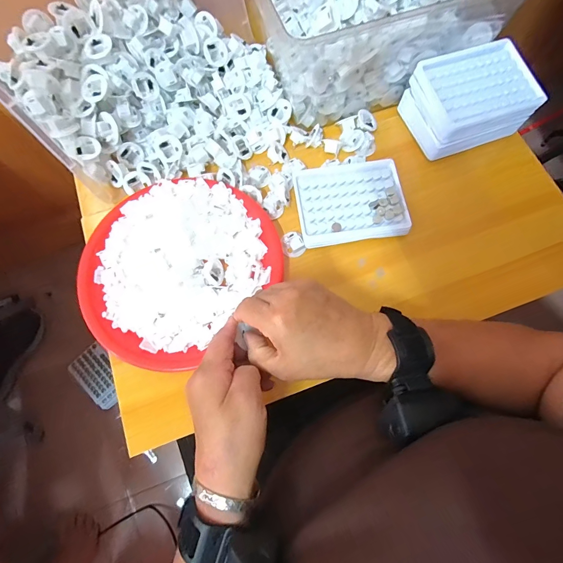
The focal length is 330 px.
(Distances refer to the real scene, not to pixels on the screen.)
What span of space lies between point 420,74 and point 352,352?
0.353m

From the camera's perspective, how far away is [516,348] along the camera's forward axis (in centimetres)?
29.8

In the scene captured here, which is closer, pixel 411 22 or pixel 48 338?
pixel 411 22

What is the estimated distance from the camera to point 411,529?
18.6 centimetres

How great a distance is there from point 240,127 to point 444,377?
389 mm

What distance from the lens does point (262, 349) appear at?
29.3 centimetres

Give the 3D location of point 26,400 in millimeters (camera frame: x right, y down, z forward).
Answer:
(-646, 301, 835)

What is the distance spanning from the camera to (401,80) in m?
0.434

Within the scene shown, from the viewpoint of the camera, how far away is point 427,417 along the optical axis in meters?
0.265

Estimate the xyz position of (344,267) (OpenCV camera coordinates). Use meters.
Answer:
(0.077, -0.017, 0.400)

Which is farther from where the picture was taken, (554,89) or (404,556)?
(554,89)

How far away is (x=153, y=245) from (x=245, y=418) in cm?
23.8

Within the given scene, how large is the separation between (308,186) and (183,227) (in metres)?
0.162

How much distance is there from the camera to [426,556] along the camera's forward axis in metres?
0.174

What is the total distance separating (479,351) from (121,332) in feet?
1.193

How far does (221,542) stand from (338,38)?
49.0 cm

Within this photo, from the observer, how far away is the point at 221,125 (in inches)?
17.38

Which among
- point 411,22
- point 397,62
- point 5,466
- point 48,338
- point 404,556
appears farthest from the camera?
point 48,338

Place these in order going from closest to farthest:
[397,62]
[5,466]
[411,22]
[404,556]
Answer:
[404,556], [411,22], [397,62], [5,466]

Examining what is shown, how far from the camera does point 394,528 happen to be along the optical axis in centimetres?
19.1

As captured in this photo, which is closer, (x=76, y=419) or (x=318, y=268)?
(x=318, y=268)

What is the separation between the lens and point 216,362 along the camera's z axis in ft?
0.880

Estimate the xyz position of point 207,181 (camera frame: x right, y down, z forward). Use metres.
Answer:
(-0.092, -0.125, 0.409)
